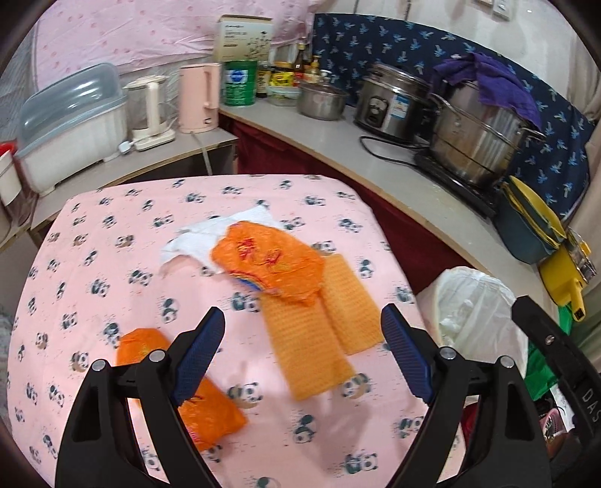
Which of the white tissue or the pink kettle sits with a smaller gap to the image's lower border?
the white tissue
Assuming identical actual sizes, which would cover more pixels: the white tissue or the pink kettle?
the white tissue
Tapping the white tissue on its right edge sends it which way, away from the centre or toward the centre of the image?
away from the centre
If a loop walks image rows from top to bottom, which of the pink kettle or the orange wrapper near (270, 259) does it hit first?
the pink kettle
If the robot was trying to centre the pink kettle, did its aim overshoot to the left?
no
